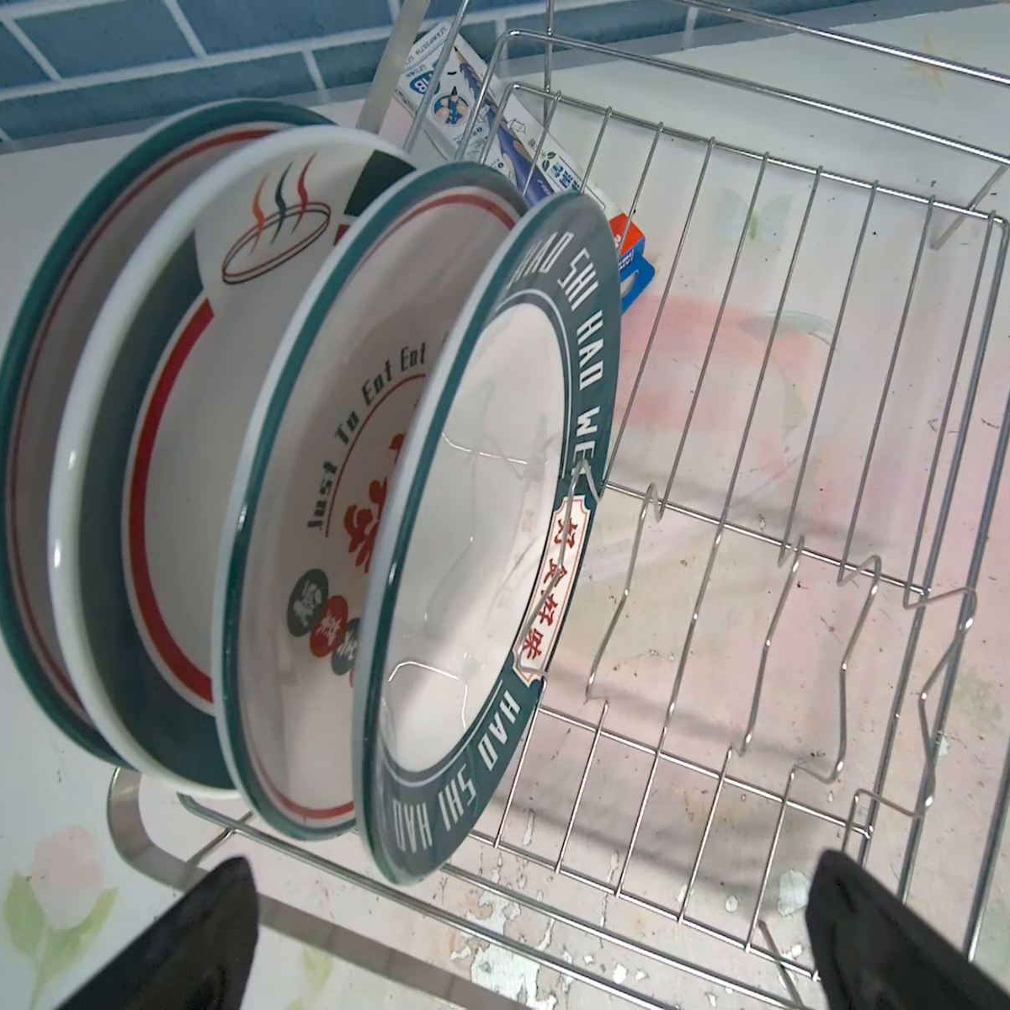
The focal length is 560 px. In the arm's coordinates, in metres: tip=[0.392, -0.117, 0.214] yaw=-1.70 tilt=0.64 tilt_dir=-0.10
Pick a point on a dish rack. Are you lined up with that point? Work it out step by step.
Dish rack: at (766, 502)
Spot straight below the gripper: (531, 733)
Error right in the image ≈ 0.128 m
Error up in the image ≈ 0.109 m
Image right, in the arm's axes = (cos(yaw), sin(yaw)) = (cos(-1.70), sin(-1.70)) = (-0.129, -0.992)
Image up, in the arm's axes = (-sin(yaw), cos(yaw)) = (0.992, -0.129)
Move = error right × image right + error up × image up = 0.128 × (-0.129, -0.992) + 0.109 × (0.992, -0.129) = (0.092, -0.141) m
Goal = tip + move = (0.392, -0.117) + (0.092, -0.141) = (0.484, -0.258) m
Length of the move = √(0.092² + (-0.141)²) = 0.168 m
Lined up (within 0.02 m)? 0.168 ≥ 0.02, so no
